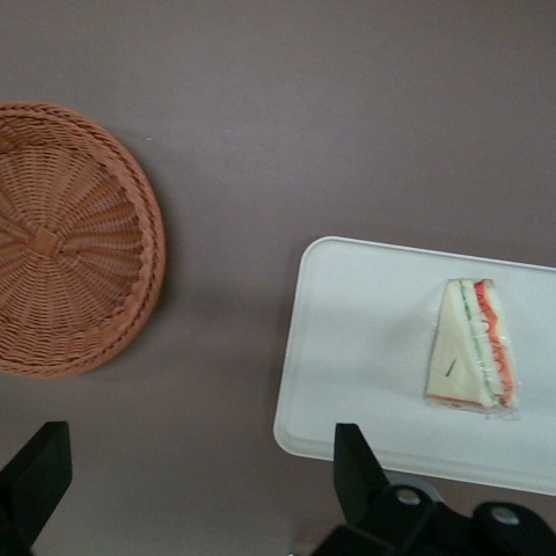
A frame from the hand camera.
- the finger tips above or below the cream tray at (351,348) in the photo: below
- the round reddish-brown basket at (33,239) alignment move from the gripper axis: left: 22.3 cm, then up: 4.4 cm
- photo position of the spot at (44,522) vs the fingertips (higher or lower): lower
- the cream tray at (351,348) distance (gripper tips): 38.7 cm
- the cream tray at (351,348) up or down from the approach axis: down
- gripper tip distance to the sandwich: 38.7 cm
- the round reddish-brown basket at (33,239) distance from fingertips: 43.0 cm
